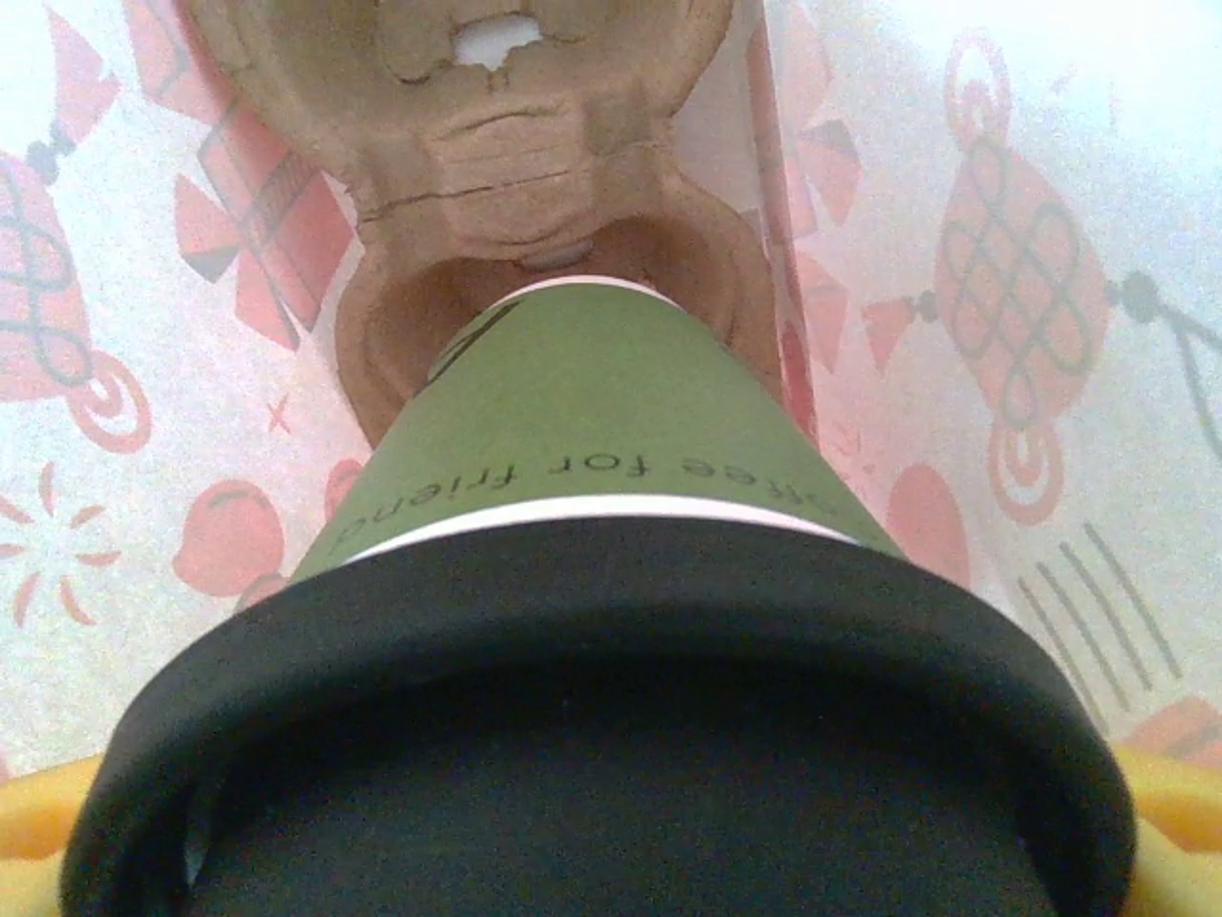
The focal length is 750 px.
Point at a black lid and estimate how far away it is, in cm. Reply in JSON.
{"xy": [583, 715], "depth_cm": 5.2}
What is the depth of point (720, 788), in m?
0.050
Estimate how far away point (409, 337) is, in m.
0.173
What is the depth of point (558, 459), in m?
0.067
